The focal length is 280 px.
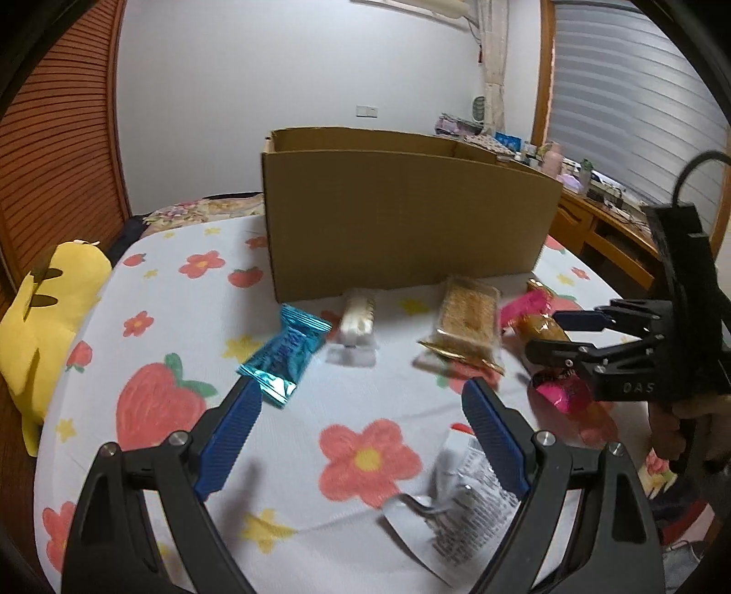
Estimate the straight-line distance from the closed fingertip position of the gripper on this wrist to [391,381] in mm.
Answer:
52

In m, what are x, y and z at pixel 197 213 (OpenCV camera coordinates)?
(-0.714, -0.387, 1.018)

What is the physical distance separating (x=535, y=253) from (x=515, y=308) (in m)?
0.13

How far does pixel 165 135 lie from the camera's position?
1328 mm

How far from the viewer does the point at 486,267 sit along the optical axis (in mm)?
275

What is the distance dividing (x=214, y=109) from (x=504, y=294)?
2.07 meters

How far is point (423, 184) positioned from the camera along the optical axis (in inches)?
7.55

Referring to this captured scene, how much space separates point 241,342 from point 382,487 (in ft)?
0.45

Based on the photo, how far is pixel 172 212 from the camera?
3.244ft

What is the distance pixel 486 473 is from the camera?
111 mm

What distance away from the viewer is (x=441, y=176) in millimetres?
191

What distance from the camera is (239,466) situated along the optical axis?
0.12m

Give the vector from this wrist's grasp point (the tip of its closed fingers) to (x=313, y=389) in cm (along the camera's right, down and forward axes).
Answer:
(-3.0, 1.9, 3.6)

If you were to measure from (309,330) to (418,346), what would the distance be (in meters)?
0.08

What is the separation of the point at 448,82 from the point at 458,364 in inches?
99.61

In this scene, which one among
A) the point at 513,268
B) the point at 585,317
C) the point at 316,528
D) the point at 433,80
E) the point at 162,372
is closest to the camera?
the point at 316,528

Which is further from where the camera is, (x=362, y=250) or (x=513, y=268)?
(x=513, y=268)

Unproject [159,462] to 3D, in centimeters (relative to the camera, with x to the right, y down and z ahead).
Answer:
(-5.6, 4.4, 5.3)

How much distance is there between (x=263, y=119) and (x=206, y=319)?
1.96 m

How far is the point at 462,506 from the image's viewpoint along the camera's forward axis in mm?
98

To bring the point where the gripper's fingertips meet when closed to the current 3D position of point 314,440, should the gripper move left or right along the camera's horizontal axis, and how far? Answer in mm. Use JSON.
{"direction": "left", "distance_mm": 27}

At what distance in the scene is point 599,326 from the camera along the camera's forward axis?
0.570 ft

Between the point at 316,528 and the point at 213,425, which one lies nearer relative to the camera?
the point at 213,425

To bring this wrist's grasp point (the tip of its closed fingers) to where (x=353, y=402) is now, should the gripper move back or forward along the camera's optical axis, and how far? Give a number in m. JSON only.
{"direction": "forward", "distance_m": 0.032}

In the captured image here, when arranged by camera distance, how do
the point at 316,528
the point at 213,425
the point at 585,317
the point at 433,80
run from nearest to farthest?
the point at 213,425
the point at 316,528
the point at 585,317
the point at 433,80

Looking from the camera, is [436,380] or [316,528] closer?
[316,528]

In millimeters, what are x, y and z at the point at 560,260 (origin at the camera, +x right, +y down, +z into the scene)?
(306, -66, 353)
